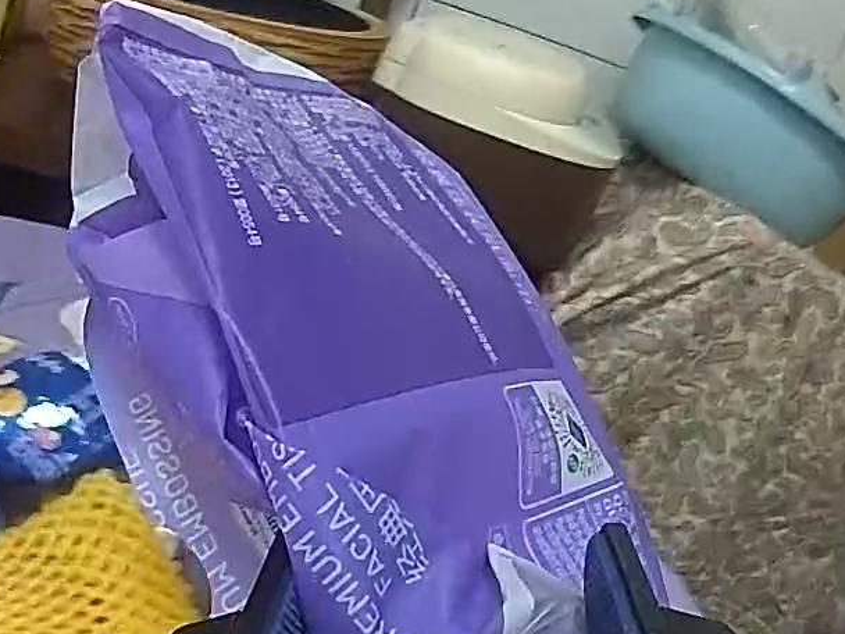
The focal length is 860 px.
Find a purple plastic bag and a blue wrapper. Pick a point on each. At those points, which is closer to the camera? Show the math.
Purple plastic bag: pixel (323, 349), depth ≈ 10.5 cm
Blue wrapper: pixel (21, 426), depth ≈ 30.7 cm
Depths: 10.5 < 30.7
Closer: purple plastic bag
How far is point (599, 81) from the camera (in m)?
1.14
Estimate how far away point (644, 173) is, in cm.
89.9
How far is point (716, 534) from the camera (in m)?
0.85
